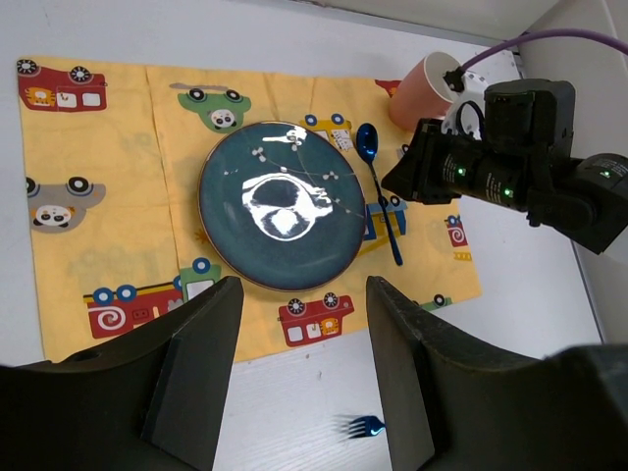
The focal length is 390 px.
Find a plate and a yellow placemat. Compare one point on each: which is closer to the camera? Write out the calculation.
Plate: at (282, 198), depth ≈ 47.5 cm
Yellow placemat: at (121, 136), depth ≈ 42.4 cm
Depths: 42.4 < 47.5
Closer to the camera: yellow placemat
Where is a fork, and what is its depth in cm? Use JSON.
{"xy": [367, 426], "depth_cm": 46.7}
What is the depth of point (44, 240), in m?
0.373
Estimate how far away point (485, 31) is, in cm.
76.6
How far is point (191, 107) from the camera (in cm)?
46.6
